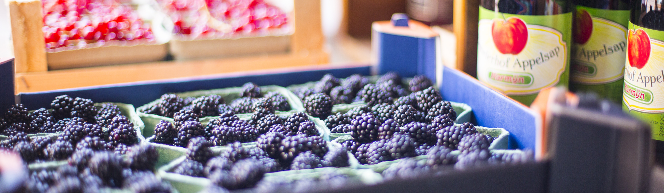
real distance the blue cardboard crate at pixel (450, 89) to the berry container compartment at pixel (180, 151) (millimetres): 262
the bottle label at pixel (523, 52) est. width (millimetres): 76
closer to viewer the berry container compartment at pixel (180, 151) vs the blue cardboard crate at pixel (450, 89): berry container compartment
